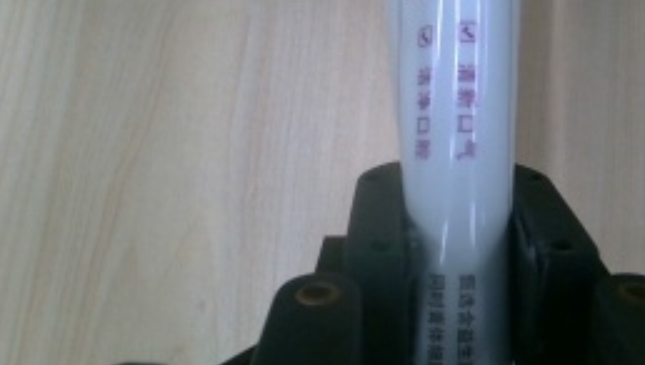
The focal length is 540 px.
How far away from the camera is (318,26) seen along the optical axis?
0.189 metres

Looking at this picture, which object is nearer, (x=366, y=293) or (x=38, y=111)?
(x=366, y=293)

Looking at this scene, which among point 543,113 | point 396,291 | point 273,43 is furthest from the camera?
point 273,43

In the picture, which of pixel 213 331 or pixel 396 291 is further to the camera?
pixel 213 331

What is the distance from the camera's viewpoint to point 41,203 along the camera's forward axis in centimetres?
19.9

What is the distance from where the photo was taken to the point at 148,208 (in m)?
0.192

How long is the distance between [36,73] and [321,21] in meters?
0.103

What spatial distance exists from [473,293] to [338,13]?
0.131 metres

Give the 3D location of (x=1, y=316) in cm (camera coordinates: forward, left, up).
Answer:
(19.7, 10.5, -4.4)

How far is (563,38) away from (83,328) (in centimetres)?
18.6

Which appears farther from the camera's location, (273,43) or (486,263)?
(273,43)

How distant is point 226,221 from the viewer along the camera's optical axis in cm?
18.6

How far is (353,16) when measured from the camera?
0.187 metres

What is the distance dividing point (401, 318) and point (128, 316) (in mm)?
136

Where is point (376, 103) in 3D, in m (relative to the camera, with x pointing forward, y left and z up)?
(0.181, -0.019, 0.026)

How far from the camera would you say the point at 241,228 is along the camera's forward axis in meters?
0.185

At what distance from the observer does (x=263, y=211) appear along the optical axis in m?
0.184

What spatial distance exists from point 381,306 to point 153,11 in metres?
0.161

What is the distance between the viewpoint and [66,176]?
0.652ft

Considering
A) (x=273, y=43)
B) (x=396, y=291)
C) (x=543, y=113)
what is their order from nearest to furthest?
1. (x=396, y=291)
2. (x=543, y=113)
3. (x=273, y=43)

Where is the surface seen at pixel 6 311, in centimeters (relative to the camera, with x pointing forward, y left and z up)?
(19.7, 10.4, -4.3)

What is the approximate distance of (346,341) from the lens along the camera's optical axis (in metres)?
0.063
